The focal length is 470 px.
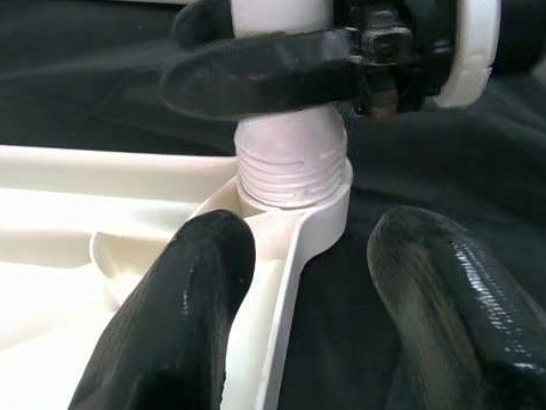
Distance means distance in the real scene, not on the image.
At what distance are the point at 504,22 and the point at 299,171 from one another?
96 mm

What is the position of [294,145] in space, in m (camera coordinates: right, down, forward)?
(0.009, -0.025, 0.199)

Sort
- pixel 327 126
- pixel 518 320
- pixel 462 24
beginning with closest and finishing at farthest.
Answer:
pixel 518 320
pixel 462 24
pixel 327 126

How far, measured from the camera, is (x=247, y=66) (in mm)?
149

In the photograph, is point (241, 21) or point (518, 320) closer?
point (518, 320)

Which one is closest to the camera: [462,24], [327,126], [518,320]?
[518,320]

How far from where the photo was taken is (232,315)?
0.262ft

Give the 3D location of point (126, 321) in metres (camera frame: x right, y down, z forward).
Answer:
(-0.020, 0.016, 0.065)

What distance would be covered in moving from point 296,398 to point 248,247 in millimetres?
122

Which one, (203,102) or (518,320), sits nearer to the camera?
(518,320)

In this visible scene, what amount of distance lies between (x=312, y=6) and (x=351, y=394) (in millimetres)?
149

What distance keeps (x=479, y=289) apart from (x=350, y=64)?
102 millimetres

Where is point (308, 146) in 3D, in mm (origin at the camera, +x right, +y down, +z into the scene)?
(16, -25, 201)

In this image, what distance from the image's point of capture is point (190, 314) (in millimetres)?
64

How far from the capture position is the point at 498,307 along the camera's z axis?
6.2cm

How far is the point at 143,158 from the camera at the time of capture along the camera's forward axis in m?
0.249

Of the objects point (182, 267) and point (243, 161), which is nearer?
point (182, 267)

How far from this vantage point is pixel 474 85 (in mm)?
152

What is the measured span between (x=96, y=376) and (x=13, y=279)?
0.616 feet

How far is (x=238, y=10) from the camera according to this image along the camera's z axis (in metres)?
0.168

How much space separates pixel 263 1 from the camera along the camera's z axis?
0.520ft

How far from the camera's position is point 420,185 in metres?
0.267

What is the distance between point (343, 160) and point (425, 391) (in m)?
0.155
